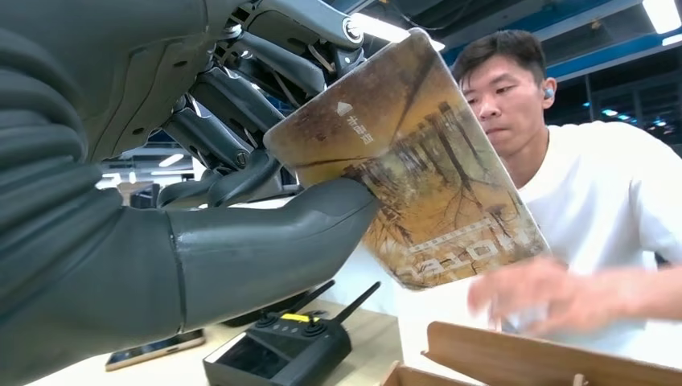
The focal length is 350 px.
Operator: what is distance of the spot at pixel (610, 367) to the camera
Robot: Roughly 6.7 inches from the viewpoint.
